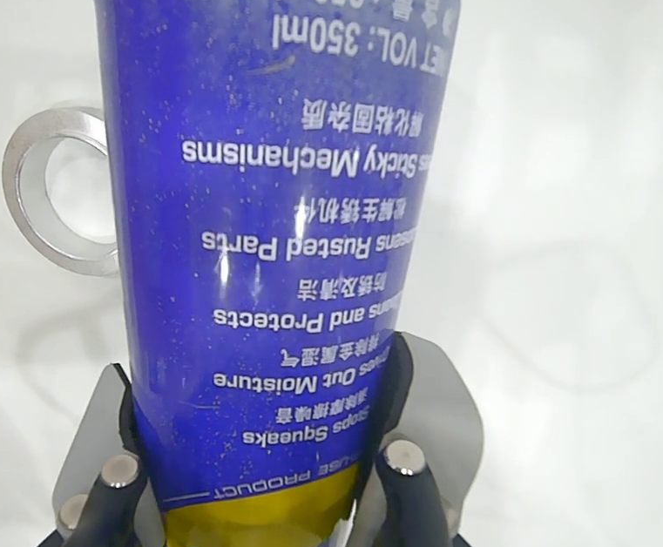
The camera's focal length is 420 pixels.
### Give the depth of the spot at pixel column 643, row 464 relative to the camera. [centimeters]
19 centimeters from the camera.

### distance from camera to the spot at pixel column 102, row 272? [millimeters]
About 143 millimeters.

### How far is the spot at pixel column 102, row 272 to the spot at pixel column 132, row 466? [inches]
They're about 3 inches apart.

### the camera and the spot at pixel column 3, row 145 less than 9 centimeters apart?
No.

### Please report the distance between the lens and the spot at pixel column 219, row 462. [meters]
The camera is 0.08 meters from the spot at pixel column 219, row 462.

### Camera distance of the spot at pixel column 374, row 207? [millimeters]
The depth is 73 millimeters.

